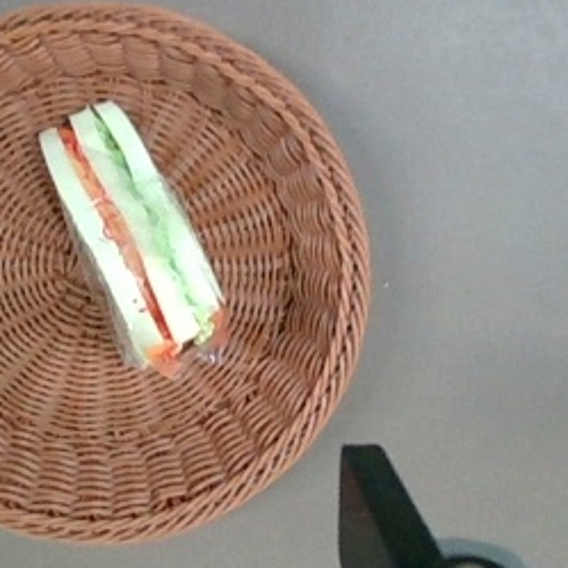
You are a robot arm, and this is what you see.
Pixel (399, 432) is 0.0 cm above the work surface.
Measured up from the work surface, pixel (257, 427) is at 3.9 cm.
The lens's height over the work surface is 51.6 cm.
